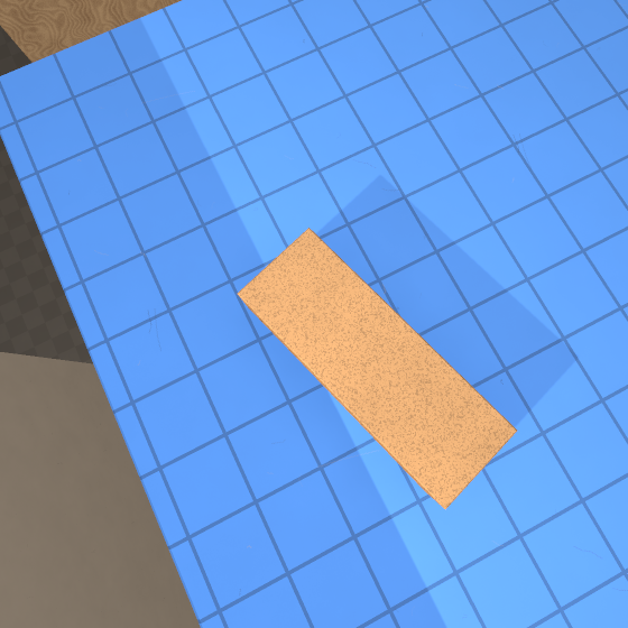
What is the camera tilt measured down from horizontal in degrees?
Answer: 79°
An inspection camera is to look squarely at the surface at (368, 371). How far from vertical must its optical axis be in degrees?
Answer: 0°
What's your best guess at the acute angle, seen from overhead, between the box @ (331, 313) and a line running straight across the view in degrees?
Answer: 46°
